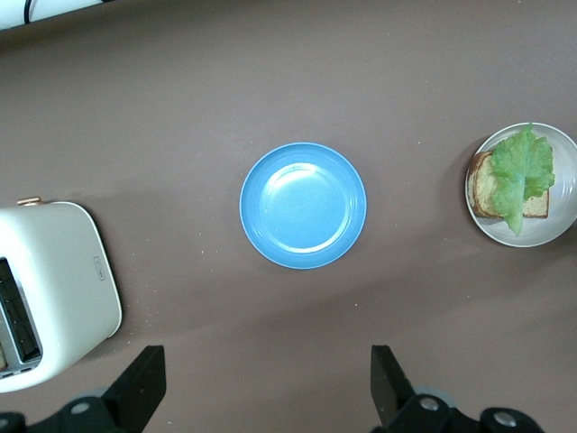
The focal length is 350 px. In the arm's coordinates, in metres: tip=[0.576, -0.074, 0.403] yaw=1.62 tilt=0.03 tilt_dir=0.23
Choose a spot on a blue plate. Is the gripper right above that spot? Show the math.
Blue plate: at (303, 198)
Spot straight below the gripper: (284, 230)
Gap right in the image ≈ 0.033 m
Gap up in the image ≈ 0.051 m
Image right, in the arm's axes = (cos(yaw), sin(yaw)) = (cos(1.62), sin(1.62)) = (-0.049, 0.999)
Image up, in the arm's axes = (-sin(yaw), cos(yaw)) = (-0.999, -0.049)
Move = gap right × image right + gap up × image up = 0.033 × (-0.049, 0.999) + 0.051 × (-0.999, -0.049) = (-0.053, 0.030) m
Goal = tip + move = (0.576, -0.074) + (-0.053, 0.030) = (0.523, -0.044) m
Distance to move = √((-0.053)² + 0.030²) = 0.061 m
Lined up (within 0.02 m)? 0.061 ≥ 0.02, so no
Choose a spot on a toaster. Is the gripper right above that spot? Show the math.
Toaster: at (59, 293)
Spot straight below the gripper: (284, 230)
Gap right in the image ≈ -0.279 m
Gap up in the image ≈ -0.052 m
Image right, in the arm's axes = (cos(yaw), sin(yaw)) = (cos(1.62), sin(1.62)) = (-0.049, 0.999)
Image up, in the arm's axes = (-sin(yaw), cos(yaw)) = (-0.999, -0.049)
Move = gap right × image right + gap up × image up = -0.279 × (-0.049, 0.999) + (-0.052) × (-0.999, -0.049) = (0.066, -0.276) m
Goal = tip + move = (0.576, -0.074) + (0.066, -0.276) = (0.642, -0.350) m
Distance to move = √(0.066² + (-0.276)²) = 0.284 m
Lined up (within 0.02 m)? 0.284 ≥ 0.02, so no
